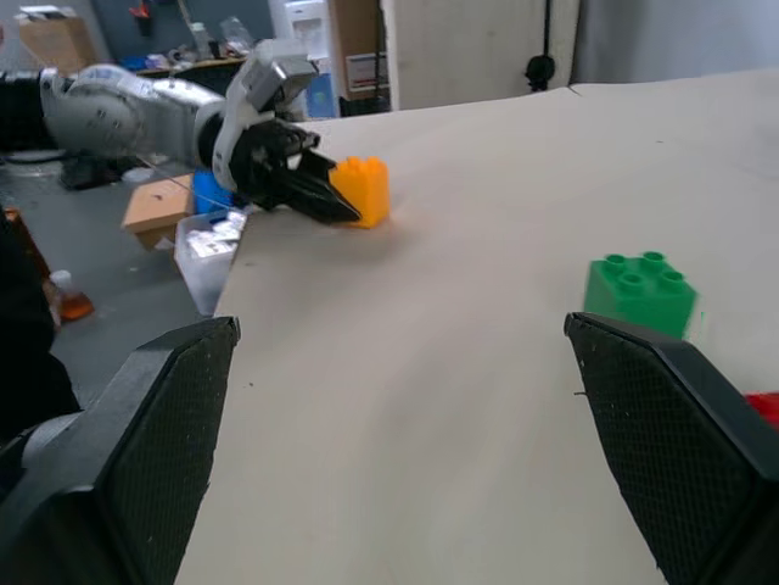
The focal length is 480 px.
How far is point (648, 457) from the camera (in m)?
0.074
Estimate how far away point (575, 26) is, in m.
1.038
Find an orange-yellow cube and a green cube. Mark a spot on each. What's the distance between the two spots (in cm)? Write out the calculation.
Orange-yellow cube: pixel (358, 179), depth ≈ 31.9 cm
Green cube: pixel (639, 291), depth ≈ 19.0 cm
Offset in the image plane ≈ 13.9 cm
Depth offset = 31.9 - 19.0 = 12.9 cm
Straight-line distance = sqrt(offset in the image plane^2 + depth offset^2) = sqrt(13.9^2 + 12.9^2) = 19.0 cm
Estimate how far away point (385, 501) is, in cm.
16.4
